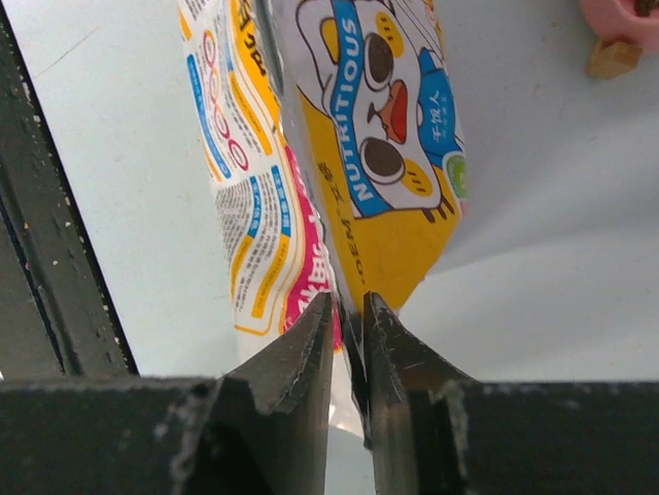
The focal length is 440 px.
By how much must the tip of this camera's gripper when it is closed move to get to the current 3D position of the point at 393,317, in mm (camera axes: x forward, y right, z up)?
(-33, 11, -1)

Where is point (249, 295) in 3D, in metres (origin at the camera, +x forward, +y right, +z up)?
(0.211, -0.037, -0.023)

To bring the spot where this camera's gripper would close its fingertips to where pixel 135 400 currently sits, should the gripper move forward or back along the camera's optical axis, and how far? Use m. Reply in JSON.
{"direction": "back", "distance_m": 0.115}

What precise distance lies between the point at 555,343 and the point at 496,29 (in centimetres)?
29.2

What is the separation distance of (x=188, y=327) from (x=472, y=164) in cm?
30.4

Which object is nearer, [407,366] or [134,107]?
[407,366]

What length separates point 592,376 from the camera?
0.413 metres

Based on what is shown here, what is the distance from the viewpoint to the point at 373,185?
209 millimetres

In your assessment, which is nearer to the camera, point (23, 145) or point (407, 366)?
point (407, 366)

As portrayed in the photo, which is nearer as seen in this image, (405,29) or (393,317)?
(393,317)

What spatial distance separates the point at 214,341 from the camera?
16.83 inches

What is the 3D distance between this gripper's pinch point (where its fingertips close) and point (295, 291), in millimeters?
45

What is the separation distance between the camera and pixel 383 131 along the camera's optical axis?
0.739 ft

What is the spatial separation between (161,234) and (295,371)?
36.8 centimetres

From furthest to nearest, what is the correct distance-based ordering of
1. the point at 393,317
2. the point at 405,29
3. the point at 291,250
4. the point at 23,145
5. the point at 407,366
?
the point at 23,145, the point at 405,29, the point at 291,250, the point at 393,317, the point at 407,366

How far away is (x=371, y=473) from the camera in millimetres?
438

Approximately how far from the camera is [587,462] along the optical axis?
0.030 meters

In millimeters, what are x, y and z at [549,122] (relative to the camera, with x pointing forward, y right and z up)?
(385, 196, 112)

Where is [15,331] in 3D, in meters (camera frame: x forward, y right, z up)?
(0.430, -0.297, -0.080)

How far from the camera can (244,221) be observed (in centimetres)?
24.7

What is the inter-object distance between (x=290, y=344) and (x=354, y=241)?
0.098m

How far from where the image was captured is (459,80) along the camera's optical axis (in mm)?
384

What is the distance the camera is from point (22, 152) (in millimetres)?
410

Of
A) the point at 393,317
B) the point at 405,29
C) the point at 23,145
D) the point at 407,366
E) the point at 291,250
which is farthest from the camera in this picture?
the point at 23,145

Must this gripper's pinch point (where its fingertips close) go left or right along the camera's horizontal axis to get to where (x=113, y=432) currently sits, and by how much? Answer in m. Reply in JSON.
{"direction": "left", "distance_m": 0.022}

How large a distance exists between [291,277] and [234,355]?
26.0cm

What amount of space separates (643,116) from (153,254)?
0.462m
